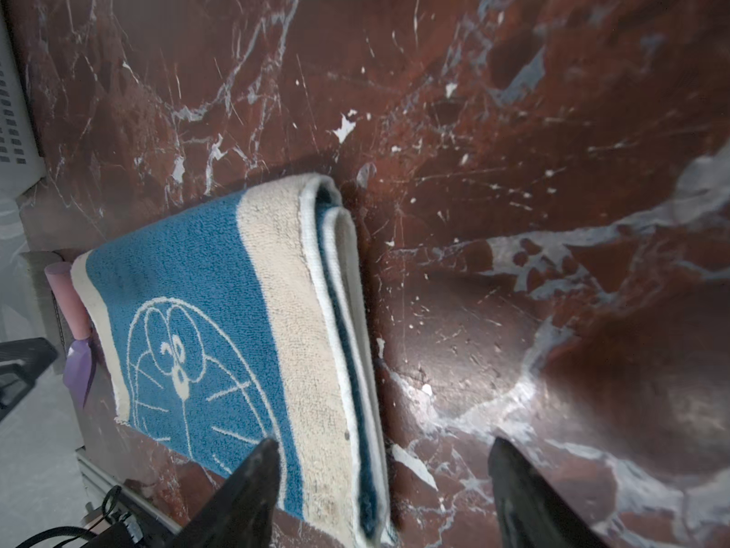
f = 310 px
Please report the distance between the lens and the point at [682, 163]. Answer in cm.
Approximately 8 cm.
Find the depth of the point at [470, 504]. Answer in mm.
I'd estimate 140 mm.
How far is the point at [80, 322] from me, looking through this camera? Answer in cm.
I'd say 42 cm.
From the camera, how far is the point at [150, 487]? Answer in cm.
Somewhere near 41 cm.
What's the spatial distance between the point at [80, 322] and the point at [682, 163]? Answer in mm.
Approximately 569 mm.
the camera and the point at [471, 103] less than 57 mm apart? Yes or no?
no
